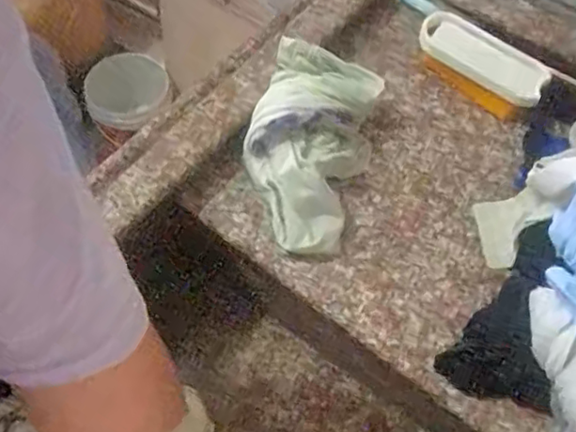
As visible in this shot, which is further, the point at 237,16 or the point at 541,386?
the point at 237,16

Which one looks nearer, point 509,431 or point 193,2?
point 509,431

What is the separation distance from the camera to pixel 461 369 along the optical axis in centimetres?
53.5

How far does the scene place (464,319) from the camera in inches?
21.76

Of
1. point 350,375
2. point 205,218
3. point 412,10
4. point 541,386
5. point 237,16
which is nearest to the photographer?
point 541,386

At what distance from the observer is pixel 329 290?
0.549 metres

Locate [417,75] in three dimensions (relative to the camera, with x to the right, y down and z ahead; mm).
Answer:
(145, -157, 689)

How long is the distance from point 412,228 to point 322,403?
0.669 ft

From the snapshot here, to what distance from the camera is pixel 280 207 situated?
548 mm

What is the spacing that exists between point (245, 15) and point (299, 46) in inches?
29.05

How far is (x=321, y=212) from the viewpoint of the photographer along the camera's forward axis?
54.8 cm

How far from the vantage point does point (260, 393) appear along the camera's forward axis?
25.31 inches

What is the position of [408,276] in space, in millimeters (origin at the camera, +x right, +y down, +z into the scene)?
(111, 56, 570)

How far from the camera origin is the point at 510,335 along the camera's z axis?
0.527 m

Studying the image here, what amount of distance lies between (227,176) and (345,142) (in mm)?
116

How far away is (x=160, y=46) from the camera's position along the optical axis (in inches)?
59.89

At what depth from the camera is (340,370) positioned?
2.107 ft

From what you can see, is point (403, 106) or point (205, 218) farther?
point (403, 106)

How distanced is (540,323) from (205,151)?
32.3 cm

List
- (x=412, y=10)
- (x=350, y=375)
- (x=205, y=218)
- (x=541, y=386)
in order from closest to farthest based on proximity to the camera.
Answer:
(x=541, y=386) < (x=205, y=218) < (x=350, y=375) < (x=412, y=10)

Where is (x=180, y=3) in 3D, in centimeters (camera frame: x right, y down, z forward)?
(-23.9, -47.6, 139.6)

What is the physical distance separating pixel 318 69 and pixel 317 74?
0.010 metres

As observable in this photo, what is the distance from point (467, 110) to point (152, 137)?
33.4 cm
